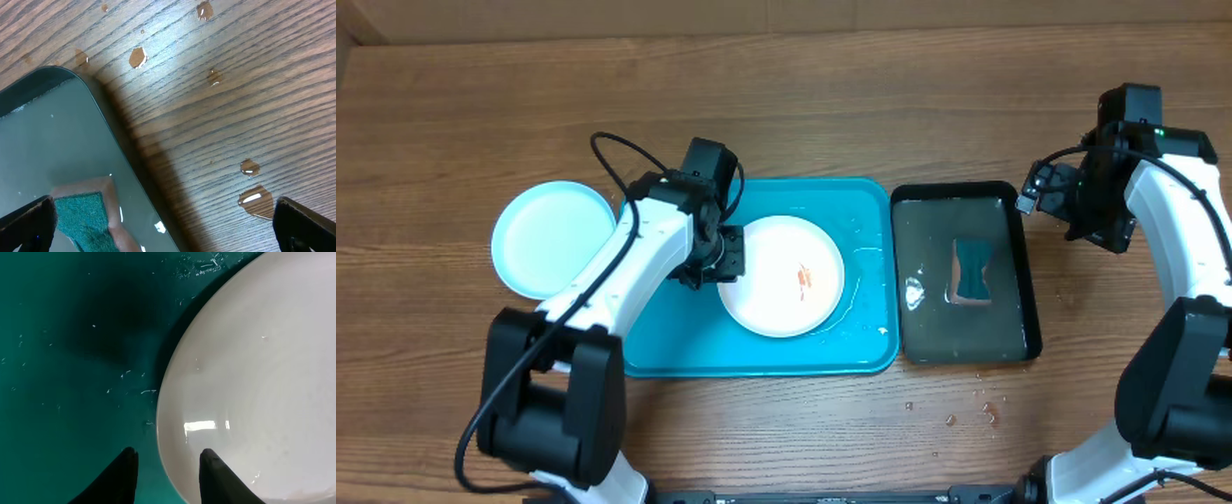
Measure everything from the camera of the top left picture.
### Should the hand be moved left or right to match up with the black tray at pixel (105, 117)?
left

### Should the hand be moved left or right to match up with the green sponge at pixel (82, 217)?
left

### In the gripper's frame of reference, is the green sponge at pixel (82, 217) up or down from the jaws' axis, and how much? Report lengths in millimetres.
75 mm down

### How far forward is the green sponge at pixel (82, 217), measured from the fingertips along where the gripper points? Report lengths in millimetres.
65 mm

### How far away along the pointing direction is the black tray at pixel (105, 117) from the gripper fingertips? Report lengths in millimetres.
70 mm

